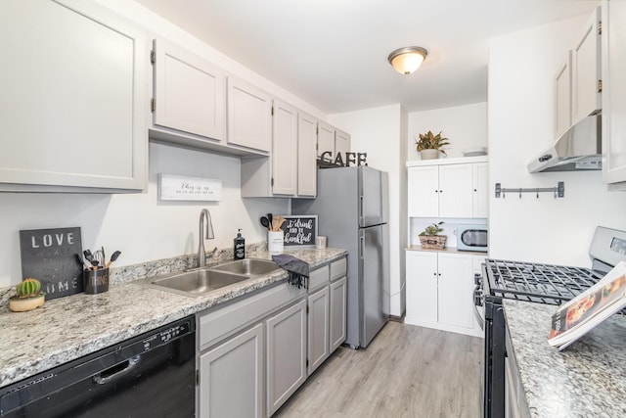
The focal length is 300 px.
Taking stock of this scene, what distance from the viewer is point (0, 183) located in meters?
1.02

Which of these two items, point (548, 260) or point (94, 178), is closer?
point (94, 178)

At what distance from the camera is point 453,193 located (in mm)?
3234

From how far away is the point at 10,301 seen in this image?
118 cm

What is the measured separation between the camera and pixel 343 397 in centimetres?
209

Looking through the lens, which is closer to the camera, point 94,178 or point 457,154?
point 94,178

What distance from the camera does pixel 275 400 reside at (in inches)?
71.4

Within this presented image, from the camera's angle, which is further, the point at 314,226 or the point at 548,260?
the point at 314,226

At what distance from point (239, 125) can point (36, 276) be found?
4.30ft

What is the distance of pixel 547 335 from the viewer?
0.97 metres

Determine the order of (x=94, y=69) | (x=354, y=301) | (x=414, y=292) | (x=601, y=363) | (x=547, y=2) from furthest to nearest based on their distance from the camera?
(x=414, y=292) → (x=354, y=301) → (x=547, y=2) → (x=94, y=69) → (x=601, y=363)

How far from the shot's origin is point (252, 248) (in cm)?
259

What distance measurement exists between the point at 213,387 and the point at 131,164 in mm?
1110

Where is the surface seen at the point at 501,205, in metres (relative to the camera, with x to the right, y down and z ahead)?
(1.34, -0.03, 2.13)

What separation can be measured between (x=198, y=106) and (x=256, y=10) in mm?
693

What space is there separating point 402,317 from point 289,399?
72.3 inches

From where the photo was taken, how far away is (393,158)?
344 centimetres

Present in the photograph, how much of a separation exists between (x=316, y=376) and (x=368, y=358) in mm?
532

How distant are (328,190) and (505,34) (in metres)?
1.76

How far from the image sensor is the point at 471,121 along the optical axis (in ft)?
11.5

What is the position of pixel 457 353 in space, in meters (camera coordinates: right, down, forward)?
(1.30, 1.30, 2.69)

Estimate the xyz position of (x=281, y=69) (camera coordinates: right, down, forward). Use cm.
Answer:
(-28, -121, 259)

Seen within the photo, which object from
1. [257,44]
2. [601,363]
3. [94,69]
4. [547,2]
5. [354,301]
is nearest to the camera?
[601,363]
